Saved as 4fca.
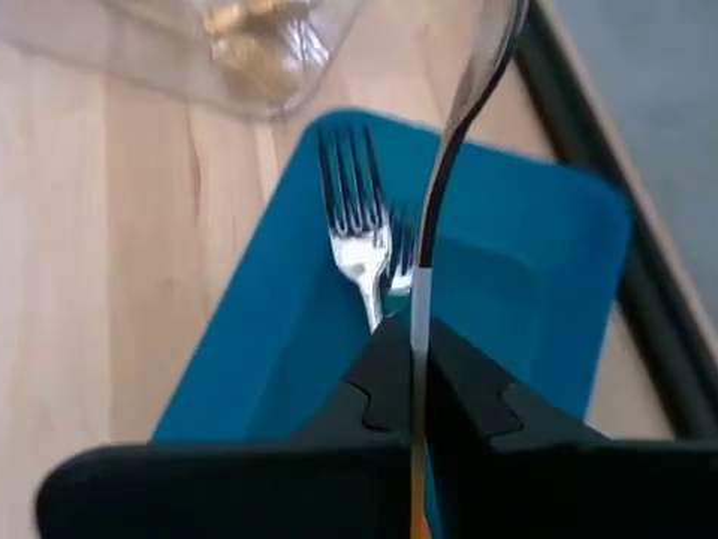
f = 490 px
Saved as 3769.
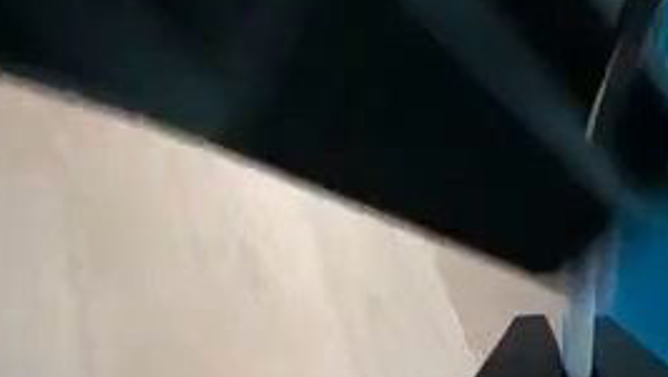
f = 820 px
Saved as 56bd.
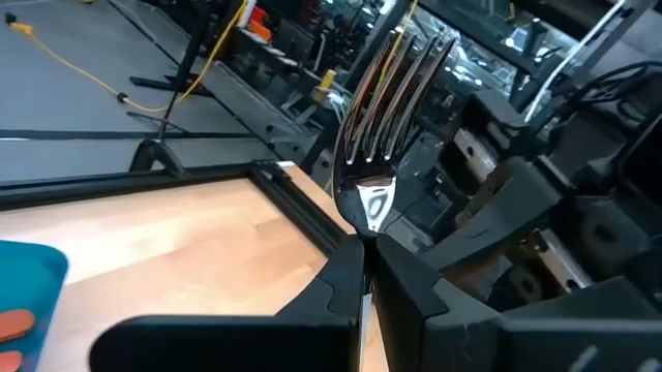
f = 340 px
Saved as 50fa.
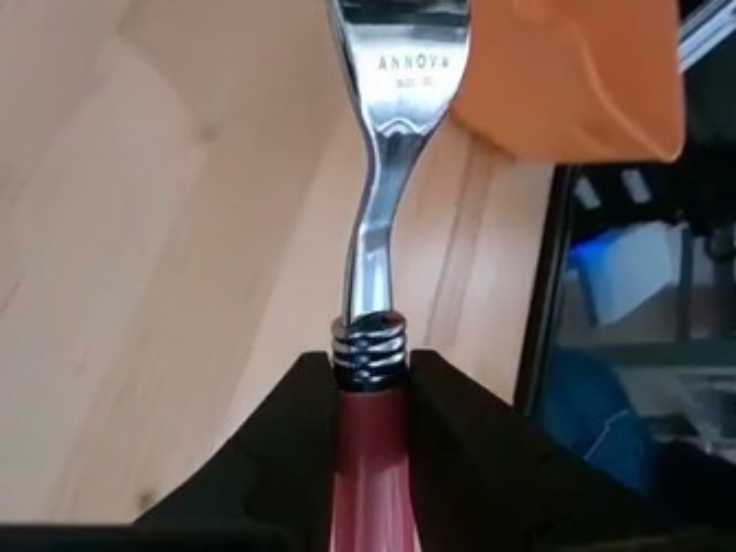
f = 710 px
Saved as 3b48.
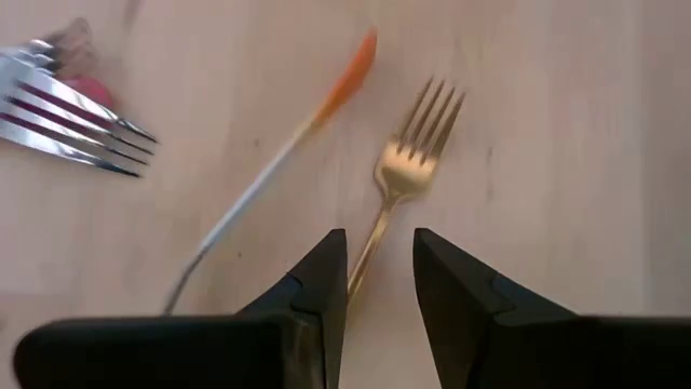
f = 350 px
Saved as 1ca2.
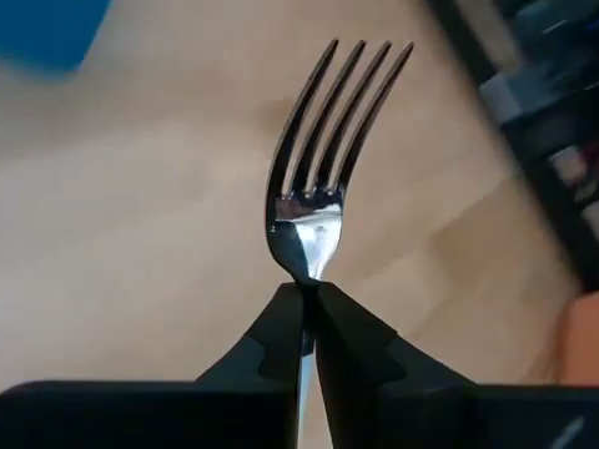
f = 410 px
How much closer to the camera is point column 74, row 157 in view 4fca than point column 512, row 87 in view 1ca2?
0.182 meters.
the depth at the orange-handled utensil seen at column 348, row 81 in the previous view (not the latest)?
0.151 meters.
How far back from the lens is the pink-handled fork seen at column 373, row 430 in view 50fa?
0.099 meters.
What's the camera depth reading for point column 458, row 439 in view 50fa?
0.077 meters.
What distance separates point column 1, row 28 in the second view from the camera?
0.084 meters.
